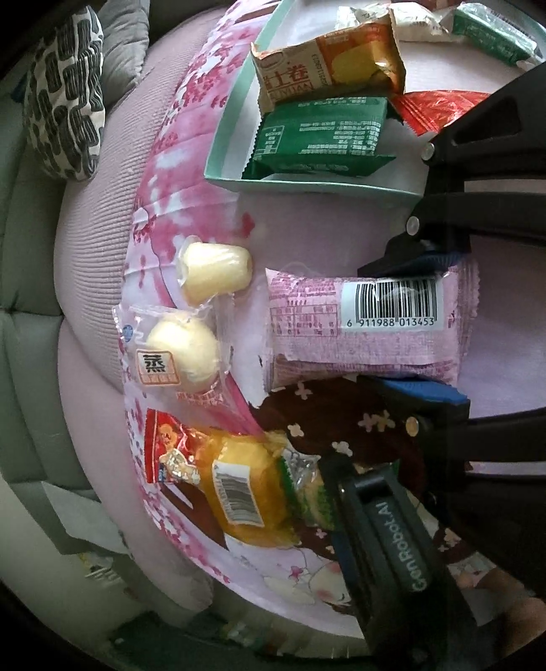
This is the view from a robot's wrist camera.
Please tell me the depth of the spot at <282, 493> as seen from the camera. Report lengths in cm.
13 cm from the camera.
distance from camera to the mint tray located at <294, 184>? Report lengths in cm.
I'd say 11 cm.
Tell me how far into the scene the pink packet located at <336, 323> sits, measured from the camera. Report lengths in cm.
10 cm.
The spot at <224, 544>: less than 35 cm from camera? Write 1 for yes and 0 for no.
1
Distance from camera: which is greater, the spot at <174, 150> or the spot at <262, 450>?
The spot at <174, 150> is further.
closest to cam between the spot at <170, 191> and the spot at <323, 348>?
Looks like the spot at <323, 348>.
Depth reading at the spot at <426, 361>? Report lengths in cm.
Around 9 cm.
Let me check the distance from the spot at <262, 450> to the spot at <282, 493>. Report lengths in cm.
Looks like 3 cm.
